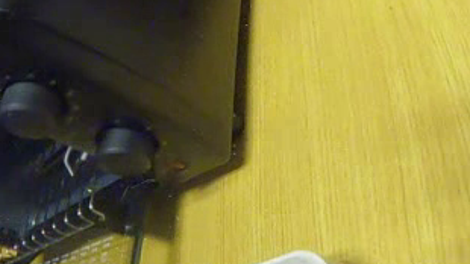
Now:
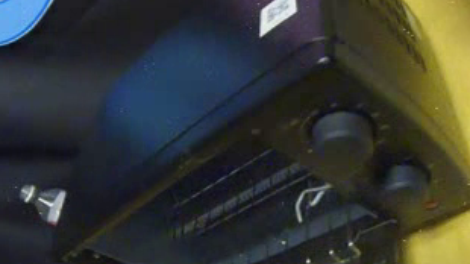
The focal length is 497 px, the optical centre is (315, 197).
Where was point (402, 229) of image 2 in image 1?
[167, 188]
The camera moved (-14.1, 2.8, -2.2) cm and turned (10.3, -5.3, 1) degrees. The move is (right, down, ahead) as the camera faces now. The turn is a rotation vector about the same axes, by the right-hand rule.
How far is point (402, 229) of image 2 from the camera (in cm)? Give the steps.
Match in image 1: (167, 188)
Lens distortion: too large to triangulate
Depth by eye ≈ 36.6 cm
